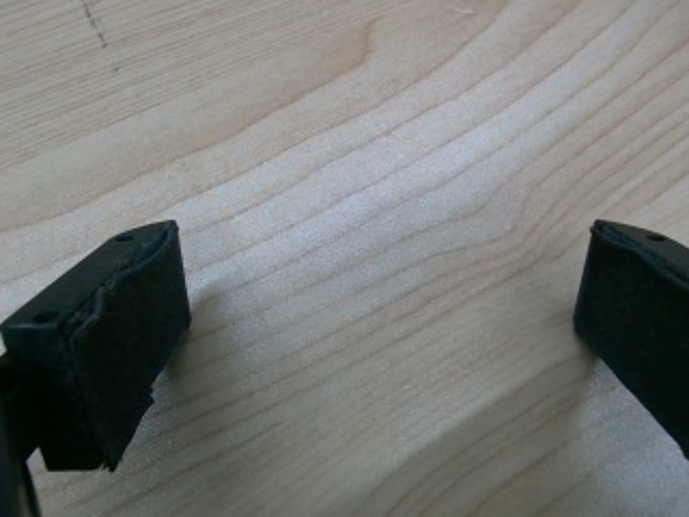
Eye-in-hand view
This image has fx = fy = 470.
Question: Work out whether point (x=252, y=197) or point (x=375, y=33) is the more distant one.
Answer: point (x=375, y=33)

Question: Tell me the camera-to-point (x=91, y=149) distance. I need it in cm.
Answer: 11.7 centimetres

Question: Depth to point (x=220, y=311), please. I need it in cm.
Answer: 10.0 centimetres

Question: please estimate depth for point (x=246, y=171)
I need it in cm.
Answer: 11.4 centimetres

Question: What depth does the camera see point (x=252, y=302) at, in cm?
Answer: 10.1 centimetres

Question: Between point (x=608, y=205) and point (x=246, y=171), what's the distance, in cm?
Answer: 8.8 centimetres

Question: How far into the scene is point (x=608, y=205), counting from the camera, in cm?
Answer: 11.1 centimetres

